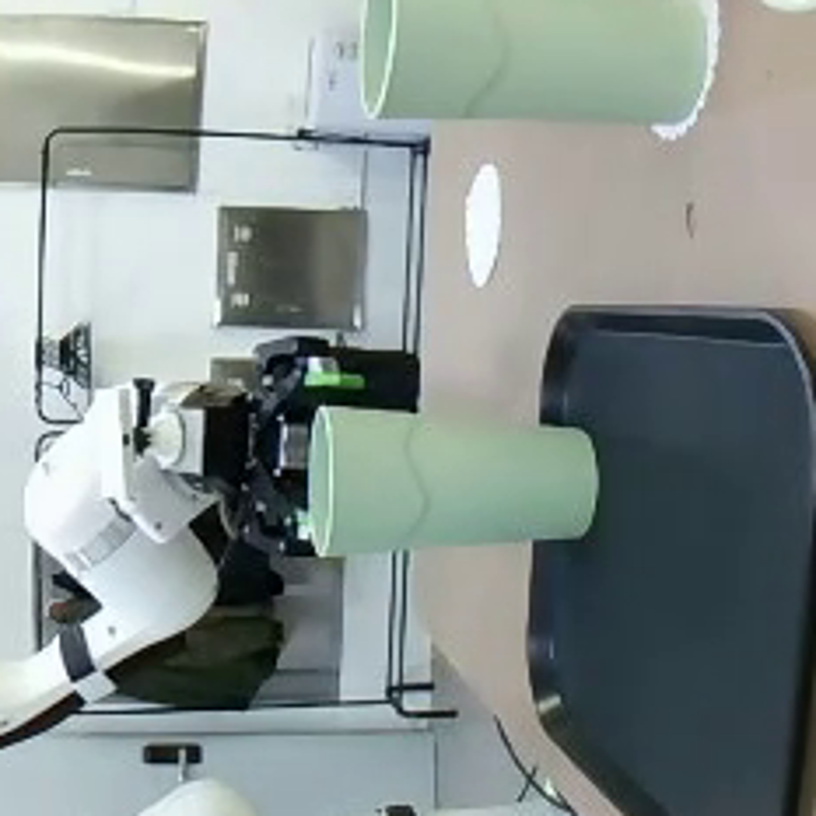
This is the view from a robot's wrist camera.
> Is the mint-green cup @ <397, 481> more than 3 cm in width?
Yes
